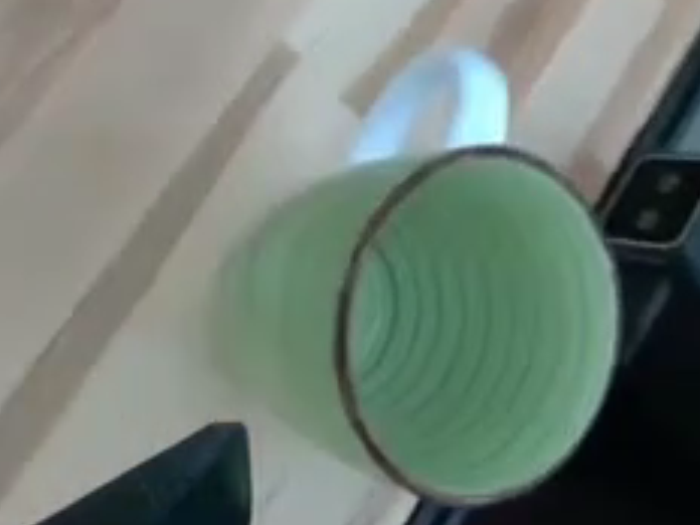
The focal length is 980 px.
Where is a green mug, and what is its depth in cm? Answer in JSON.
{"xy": [420, 282], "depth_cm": 31.3}
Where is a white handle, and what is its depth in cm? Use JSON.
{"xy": [454, 70], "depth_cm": 26.8}
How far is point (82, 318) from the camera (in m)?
0.289
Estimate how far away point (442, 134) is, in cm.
27.0
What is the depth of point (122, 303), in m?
0.295
